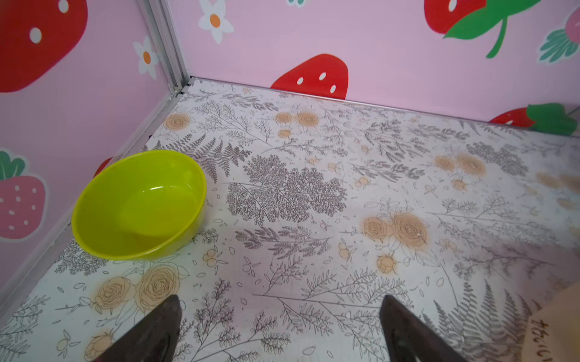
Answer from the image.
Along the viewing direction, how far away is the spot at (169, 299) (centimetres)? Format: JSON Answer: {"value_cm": 9.0}
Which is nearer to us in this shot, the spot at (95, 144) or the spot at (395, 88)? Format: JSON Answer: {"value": "spot at (95, 144)"}
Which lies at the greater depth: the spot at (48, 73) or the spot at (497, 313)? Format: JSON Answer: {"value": "spot at (48, 73)"}
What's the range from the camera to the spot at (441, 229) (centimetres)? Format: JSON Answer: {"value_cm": 24.6}
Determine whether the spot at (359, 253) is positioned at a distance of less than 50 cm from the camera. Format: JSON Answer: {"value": true}
